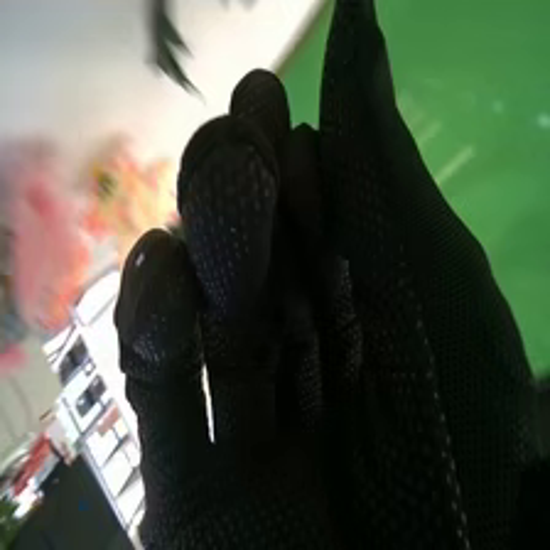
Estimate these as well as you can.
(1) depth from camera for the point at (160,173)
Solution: Roughly 9.4in.
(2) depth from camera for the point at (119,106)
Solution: Roughly 5.9in.
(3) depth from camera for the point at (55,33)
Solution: Roughly 3.9in.
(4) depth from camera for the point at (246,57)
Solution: Roughly 9.7in.
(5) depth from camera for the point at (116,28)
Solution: Roughly 4.6in.
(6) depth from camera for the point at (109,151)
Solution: Roughly 6.5in.
